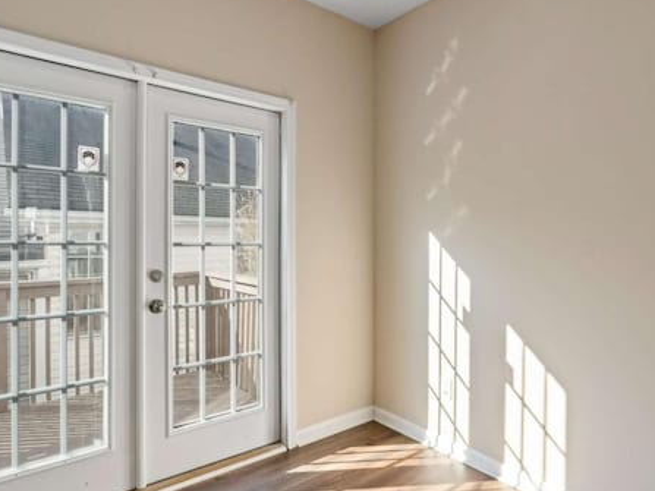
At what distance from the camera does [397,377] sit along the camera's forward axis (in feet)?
9.92

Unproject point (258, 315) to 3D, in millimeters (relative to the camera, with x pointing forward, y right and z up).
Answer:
(2789, -394, -415)

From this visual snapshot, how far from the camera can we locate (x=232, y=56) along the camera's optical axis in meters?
2.57

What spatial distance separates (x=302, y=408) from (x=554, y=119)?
218 centimetres

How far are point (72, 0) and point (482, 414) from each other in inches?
110

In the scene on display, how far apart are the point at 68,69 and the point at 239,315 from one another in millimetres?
1452

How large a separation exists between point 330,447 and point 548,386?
1.37 meters

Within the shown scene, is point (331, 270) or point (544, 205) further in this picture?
point (331, 270)

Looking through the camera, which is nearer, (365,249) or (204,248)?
(204,248)

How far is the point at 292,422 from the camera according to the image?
2.83 meters

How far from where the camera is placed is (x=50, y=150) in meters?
2.18

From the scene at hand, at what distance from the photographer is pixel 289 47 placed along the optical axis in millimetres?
2780

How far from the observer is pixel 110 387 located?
2.33 metres

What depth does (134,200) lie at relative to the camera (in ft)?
7.75

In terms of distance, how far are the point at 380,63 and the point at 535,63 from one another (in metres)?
1.21

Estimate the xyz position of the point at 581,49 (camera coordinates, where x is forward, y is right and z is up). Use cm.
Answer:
(196, 115, 89)

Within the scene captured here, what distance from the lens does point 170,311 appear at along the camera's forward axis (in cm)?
248

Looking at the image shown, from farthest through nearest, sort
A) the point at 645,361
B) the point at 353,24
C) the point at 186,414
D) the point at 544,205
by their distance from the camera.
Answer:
the point at 353,24 > the point at 186,414 > the point at 544,205 > the point at 645,361

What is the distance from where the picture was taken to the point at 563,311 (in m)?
2.04

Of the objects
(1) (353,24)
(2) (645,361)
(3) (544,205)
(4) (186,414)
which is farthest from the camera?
(1) (353,24)

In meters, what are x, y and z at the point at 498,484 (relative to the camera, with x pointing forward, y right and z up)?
(2.30, 0.89, -1.24)

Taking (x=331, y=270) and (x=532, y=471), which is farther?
(x=331, y=270)

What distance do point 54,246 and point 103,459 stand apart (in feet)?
3.34
